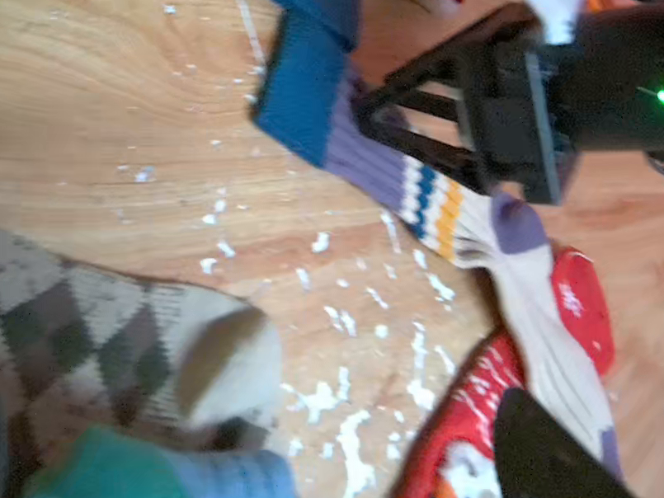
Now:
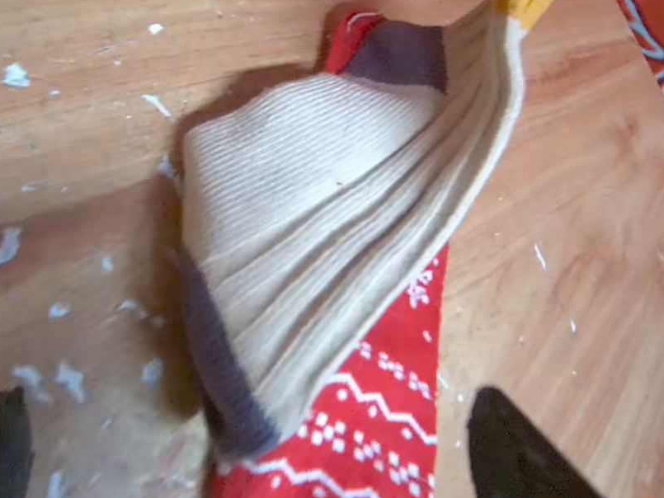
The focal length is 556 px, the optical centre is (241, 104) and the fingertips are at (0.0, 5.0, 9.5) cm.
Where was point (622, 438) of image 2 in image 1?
[644, 488]
